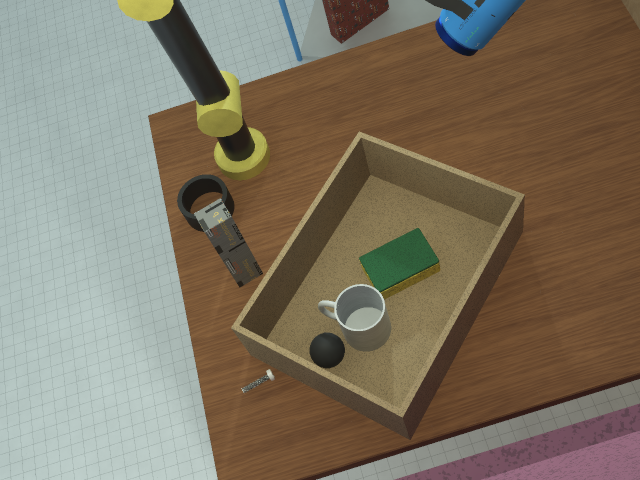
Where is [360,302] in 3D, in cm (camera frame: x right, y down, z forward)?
(6.6, 10.2, 137.3)

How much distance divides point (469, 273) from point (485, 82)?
398 mm

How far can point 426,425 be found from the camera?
128.7cm

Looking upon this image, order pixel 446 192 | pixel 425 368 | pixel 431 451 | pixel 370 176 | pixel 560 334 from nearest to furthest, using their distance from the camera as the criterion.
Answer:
1. pixel 425 368
2. pixel 560 334
3. pixel 446 192
4. pixel 370 176
5. pixel 431 451

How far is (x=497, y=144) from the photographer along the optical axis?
1501mm

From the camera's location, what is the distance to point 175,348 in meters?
2.280

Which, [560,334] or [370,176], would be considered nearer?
[560,334]

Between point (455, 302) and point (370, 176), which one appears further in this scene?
point (370, 176)

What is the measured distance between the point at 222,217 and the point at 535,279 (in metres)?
0.515

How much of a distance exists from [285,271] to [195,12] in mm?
1760

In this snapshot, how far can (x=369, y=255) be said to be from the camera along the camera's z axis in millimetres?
1397

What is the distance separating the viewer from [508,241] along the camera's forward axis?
52.69 inches

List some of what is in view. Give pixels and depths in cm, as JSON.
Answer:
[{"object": "ball", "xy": [327, 350], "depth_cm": 131.3}]

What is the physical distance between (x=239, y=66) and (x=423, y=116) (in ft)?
4.220

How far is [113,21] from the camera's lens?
2.924 m

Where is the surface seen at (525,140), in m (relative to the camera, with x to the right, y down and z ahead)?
(0.365, -0.177, 1.495)

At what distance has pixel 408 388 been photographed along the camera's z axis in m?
1.316

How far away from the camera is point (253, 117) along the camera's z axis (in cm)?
163.4
